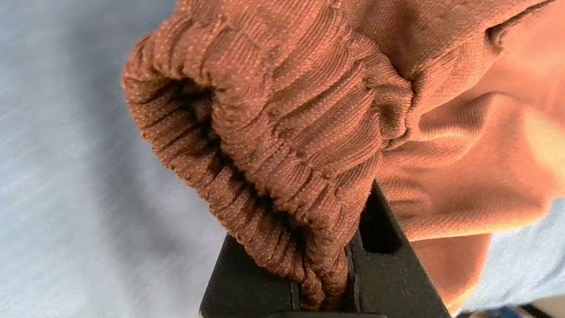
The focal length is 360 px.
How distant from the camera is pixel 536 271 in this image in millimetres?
388

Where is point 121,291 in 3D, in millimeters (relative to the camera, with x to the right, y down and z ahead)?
(-81, 66, 177)

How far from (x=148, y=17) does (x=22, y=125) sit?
6.4 cm

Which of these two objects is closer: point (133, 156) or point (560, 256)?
point (133, 156)

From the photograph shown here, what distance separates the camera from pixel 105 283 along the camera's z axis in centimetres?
17.2

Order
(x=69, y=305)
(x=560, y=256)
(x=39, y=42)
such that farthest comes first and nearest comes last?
(x=560, y=256), (x=69, y=305), (x=39, y=42)

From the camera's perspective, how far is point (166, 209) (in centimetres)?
17.2

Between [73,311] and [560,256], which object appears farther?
[560,256]

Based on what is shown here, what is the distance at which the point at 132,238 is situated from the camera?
169 millimetres

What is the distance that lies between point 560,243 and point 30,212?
18.64 inches

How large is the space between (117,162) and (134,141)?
0.012m

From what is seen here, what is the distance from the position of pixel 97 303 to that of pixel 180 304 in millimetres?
42

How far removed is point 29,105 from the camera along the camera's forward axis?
133 millimetres

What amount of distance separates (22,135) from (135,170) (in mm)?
44

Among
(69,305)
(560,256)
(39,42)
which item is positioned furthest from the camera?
(560,256)

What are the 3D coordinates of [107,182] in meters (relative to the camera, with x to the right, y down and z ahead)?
(-0.077, 0.010, 0.155)

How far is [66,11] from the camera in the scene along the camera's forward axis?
0.128m

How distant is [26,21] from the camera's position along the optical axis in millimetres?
124

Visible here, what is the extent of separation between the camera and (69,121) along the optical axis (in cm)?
14.0

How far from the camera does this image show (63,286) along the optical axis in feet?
0.541

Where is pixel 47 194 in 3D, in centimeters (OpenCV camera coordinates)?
(-9.8, 1.5, 14.6)

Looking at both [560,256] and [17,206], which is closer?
[17,206]

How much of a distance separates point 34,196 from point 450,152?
18.9 centimetres
